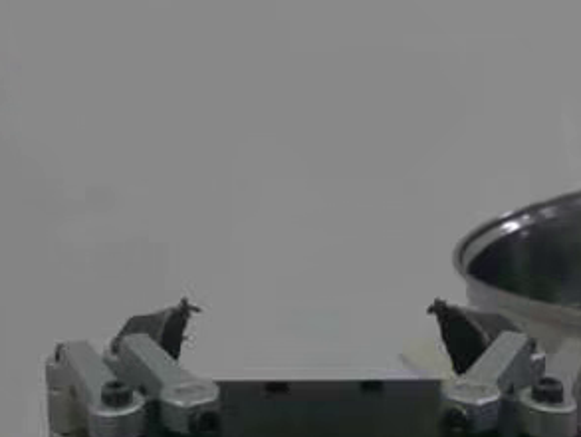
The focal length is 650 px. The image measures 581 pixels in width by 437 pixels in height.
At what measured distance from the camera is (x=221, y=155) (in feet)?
2.043

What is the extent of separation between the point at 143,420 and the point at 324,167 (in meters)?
0.494

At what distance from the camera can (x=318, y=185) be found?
2.090ft

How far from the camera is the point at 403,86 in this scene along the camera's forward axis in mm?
625

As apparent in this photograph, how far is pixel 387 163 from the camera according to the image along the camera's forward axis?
0.639 metres

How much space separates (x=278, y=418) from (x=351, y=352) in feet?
1.709

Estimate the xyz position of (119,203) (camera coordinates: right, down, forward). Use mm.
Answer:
(-163, -15, 623)

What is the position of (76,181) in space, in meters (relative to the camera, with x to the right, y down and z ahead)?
(-0.203, -0.035, 0.615)

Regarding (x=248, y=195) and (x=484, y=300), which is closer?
(x=484, y=300)

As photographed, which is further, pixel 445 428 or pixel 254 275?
pixel 254 275

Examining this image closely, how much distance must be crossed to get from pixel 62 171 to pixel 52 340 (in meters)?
0.166

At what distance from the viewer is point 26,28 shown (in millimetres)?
584

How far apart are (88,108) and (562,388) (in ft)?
1.743

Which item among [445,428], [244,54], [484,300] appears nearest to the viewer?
[445,428]

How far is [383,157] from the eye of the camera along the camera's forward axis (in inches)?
25.09

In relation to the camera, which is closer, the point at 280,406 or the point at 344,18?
the point at 280,406

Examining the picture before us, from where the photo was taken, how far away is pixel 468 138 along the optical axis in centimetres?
64.1

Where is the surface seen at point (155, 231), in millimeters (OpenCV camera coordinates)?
(-130, 11, 631)

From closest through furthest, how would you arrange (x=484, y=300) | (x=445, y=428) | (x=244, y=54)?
(x=445, y=428) → (x=484, y=300) → (x=244, y=54)

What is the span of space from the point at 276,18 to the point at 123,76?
0.502 feet

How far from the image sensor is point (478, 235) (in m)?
0.384

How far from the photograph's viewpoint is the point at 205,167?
2.046ft

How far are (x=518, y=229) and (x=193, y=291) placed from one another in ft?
1.133
